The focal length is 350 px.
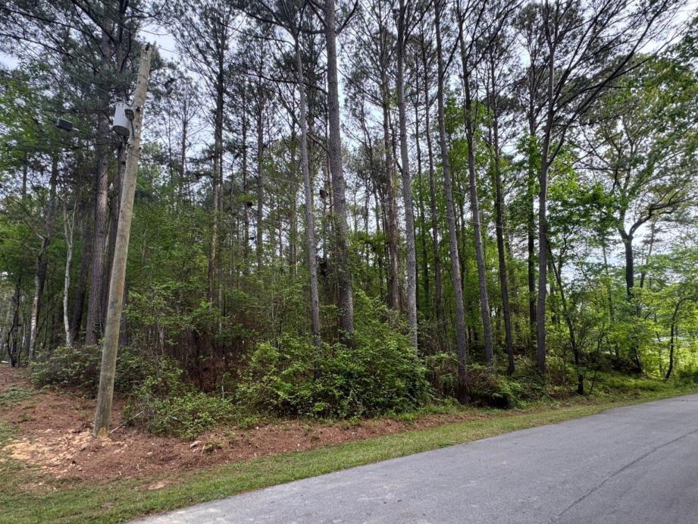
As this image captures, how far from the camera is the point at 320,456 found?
4.72m

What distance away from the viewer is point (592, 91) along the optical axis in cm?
1240

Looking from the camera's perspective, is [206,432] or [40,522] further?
[206,432]

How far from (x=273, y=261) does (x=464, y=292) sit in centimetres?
971

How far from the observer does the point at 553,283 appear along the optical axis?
1371cm

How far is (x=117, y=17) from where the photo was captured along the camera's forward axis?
427 inches

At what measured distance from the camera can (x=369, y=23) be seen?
1244 cm

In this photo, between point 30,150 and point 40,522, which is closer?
point 40,522

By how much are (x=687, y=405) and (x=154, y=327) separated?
13.4 meters

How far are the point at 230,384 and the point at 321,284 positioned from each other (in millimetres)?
3573

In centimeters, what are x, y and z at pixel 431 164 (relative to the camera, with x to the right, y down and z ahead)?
(336, -380, 1420)

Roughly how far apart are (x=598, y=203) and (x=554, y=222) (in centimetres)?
148

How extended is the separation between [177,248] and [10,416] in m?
5.30

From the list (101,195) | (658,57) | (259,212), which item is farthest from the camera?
(259,212)

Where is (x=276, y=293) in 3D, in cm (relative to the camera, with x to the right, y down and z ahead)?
(-178, 82, 885)

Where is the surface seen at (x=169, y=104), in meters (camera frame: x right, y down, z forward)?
(-7.07, -6.16, 14.95)

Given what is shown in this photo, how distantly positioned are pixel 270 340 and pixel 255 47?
9.63 meters

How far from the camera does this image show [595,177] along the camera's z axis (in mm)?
17655

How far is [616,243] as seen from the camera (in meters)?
15.7

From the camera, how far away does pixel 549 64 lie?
38.8ft

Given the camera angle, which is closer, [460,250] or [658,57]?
[658,57]

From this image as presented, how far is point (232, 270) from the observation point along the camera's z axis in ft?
36.0

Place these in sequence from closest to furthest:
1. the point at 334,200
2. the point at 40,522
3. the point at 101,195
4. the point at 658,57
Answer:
the point at 40,522 < the point at 658,57 < the point at 334,200 < the point at 101,195
